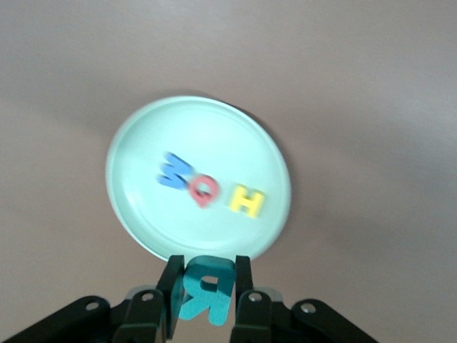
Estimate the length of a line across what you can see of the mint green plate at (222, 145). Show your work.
True size ≈ 20.0 cm
Edge pixels: (106, 179), (289, 179)
Size in pixels = 289 - 106 = 183 px
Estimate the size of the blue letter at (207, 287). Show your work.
True size ≈ 2.8 cm
Edge pixels: (203, 310), (213, 257)
Size in pixels = √((213 - 203)² + (310 - 257)²) = 54 px
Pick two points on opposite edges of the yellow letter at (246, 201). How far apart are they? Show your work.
True size ≈ 3.2 cm
Edge pixels: (233, 196), (260, 206)
Size in pixels = √((260 - 233)² + (206 - 196)²) = 29 px
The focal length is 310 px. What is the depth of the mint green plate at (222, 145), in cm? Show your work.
Distance from the camera = focal length · true size / size in pixels = 310 · 20.0 / 183 = 33.9 cm
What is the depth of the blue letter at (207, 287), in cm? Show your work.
Distance from the camera = focal length · true size / size in pixels = 310 · 2.8 / 54 = 16.1 cm
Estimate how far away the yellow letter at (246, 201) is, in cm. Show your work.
Distance from the camera = focal length · true size / size in pixels = 310 · 3.2 / 29 = 34.2 cm
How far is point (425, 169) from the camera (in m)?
0.312
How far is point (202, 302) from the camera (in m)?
0.151
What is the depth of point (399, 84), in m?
0.291
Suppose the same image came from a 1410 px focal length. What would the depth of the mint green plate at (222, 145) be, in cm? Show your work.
Distance from the camera = focal length · true size / size in pixels = 1410 · 20.0 / 183 = 154.1 cm
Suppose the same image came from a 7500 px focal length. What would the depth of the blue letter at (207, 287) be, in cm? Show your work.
Distance from the camera = focal length · true size / size in pixels = 7500 · 2.8 / 54 = 388.9 cm
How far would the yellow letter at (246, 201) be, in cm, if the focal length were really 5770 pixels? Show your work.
Distance from the camera = focal length · true size / size in pixels = 5770 · 3.2 / 29 = 636.7 cm
